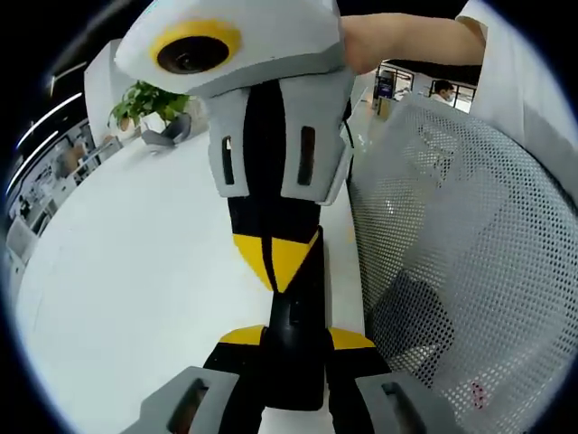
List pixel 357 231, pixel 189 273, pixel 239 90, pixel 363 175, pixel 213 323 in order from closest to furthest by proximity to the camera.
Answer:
pixel 239 90 < pixel 213 323 < pixel 189 273 < pixel 357 231 < pixel 363 175

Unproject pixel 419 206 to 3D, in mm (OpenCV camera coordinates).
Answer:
(115, -25, 155)

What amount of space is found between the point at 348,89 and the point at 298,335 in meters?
0.135

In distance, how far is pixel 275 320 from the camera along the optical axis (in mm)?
122

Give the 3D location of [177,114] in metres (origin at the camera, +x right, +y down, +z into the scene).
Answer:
(-0.381, -0.370, 0.421)

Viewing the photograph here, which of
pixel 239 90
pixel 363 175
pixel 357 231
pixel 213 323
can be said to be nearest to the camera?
pixel 239 90

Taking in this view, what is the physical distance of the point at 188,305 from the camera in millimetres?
136

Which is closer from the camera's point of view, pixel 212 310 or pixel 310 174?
pixel 310 174

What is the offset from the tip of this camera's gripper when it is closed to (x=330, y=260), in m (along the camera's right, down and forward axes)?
(0.032, -0.025, 0.047)

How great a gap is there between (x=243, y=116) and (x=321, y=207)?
154mm

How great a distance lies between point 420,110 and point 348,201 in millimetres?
151

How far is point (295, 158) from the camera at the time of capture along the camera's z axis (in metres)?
0.086

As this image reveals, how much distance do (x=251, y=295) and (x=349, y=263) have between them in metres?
0.091

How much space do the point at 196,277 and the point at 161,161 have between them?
394 mm

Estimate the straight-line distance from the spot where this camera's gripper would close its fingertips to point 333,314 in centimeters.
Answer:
3.4

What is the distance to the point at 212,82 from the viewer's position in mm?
62

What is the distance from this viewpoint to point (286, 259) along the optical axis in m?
0.112

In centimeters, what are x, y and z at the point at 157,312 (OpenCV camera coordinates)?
(-12.7, 7.1, 12.6)

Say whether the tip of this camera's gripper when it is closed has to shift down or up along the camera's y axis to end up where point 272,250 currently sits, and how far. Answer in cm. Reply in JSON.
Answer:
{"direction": "up", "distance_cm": 4.0}

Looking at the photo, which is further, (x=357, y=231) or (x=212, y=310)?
(x=357, y=231)

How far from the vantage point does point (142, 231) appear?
0.196 metres

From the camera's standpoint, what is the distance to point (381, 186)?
20.7 cm

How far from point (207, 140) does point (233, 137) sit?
449mm

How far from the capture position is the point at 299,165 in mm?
88

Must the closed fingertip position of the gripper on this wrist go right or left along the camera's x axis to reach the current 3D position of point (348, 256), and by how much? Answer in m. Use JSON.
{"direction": "right", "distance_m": 0.049}

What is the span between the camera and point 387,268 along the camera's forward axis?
16.6cm

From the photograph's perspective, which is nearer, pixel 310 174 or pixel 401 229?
pixel 310 174
